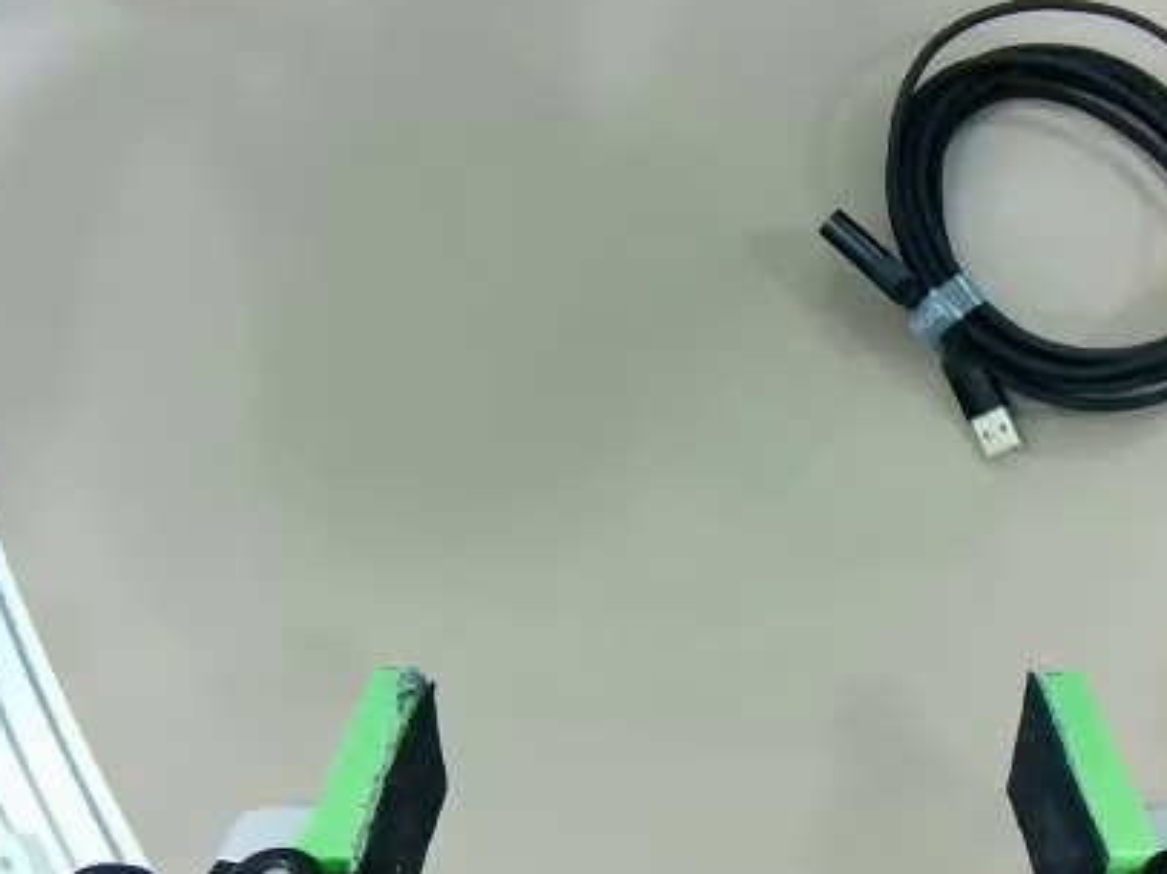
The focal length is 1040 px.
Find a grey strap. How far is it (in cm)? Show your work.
Pixel: (955, 297)
Endpoints: (918, 337), (969, 283)
Apparent size = √((969 - 918)² + (337 - 283)²) = 74 px
Real size ≈ 2.2 cm
Depth = focal length × real size / apparent size = 1040 × 2.2 / 74 = 30.9 cm
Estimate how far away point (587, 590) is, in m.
0.303
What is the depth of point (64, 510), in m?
0.313
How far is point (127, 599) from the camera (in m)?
0.305
